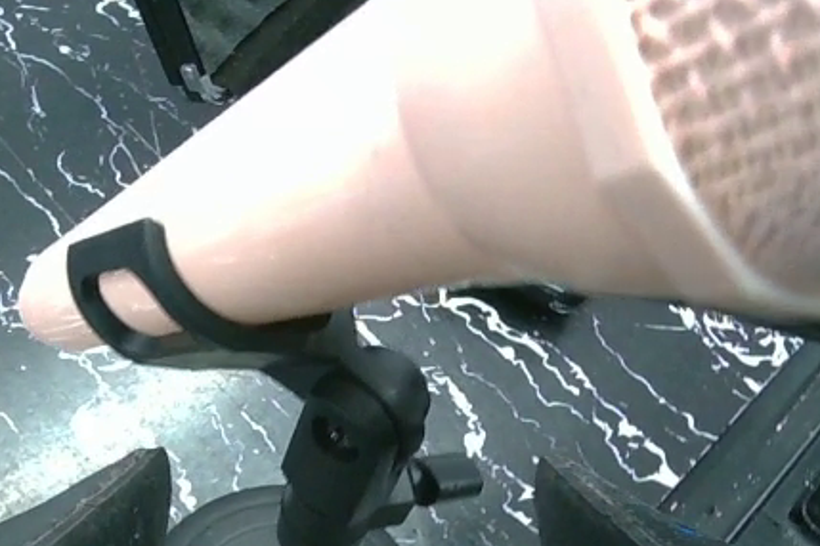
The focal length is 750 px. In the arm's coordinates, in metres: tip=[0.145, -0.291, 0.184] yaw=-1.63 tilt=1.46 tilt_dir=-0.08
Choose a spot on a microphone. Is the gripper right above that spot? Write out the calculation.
Microphone: at (725, 113)
Spot straight below the gripper: (333, 520)
Offset right in the picture ≈ 0.019 m
Offset up in the picture ≈ -0.009 m (measured in the arm's xy plane; from this camera angle, the point appears above the landing spot)
Picture right, in the arm's axes = (cos(yaw), sin(yaw)) = (cos(-1.63), sin(-1.63)) = (-0.059, -0.998)
Picture up, in the arm's axes = (-sin(yaw), cos(yaw)) = (0.998, -0.059)
Move = offset right × picture right + offset up × picture up = 0.019 × (-0.059, -0.998) + (-0.009) × (0.998, -0.059) = (-0.010, -0.018) m
Target = tip + move = (0.145, -0.291) + (-0.010, -0.018) = (0.135, -0.309) m
Length of the move = √((-0.010)² + (-0.018)²) = 0.021 m
Lined up (within 0.02 m)? 0.021 ≥ 0.02, so no
